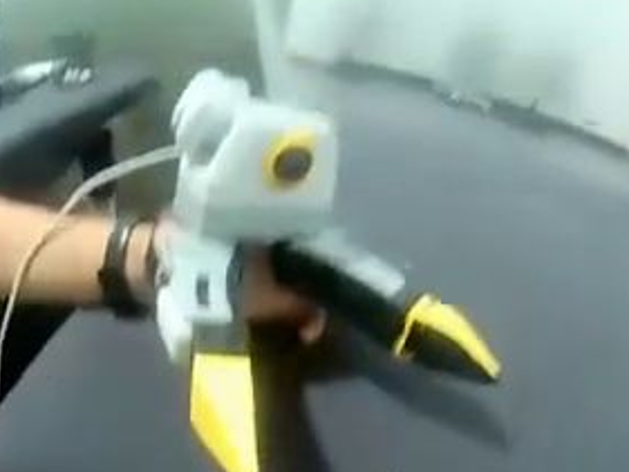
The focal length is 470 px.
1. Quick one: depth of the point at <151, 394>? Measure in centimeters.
Roughly 25.4 cm.
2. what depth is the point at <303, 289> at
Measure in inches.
Roughly 10.7 in.
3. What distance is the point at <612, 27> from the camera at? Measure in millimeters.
Roughly 667 mm.
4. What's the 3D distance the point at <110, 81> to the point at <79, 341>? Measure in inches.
Roughly 28.8 in.
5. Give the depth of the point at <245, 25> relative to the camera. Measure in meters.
Roughly 0.857 m.
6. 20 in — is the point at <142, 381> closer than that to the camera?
Yes.
